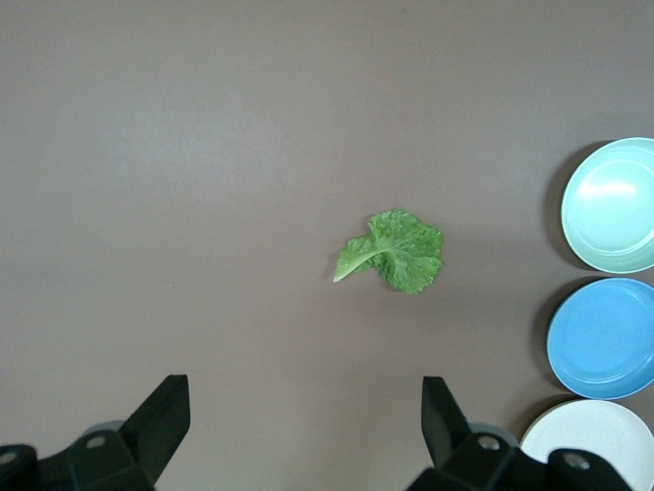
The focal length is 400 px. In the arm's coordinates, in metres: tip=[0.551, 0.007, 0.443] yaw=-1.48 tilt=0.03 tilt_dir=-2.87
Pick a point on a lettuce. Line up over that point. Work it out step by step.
Lettuce: pixel (401, 246)
Where the gripper would land: (322, 257)
Offset right in the image ≈ 0.118 m
Offset up in the image ≈ 0.016 m
Image right, in the arm's axes = (cos(yaw), sin(yaw)) = (cos(-1.48), sin(-1.48)) = (0.091, -0.996)
Image up, in the arm's axes = (-sin(yaw), cos(yaw)) = (0.996, 0.091)
Move = offset right * image right + offset up * image up = 0.118 * (0.091, -0.996) + 0.016 * (0.996, 0.091) = (0.027, -0.116) m
New position = tip + move = (0.551, 0.007) + (0.027, -0.116) = (0.578, -0.109) m
Distance to move = sqrt(0.027^2 + (-0.116)^2) = 0.119 m
Lined up before moving (within 0.02 m)? 0.119 >= 0.02, so no
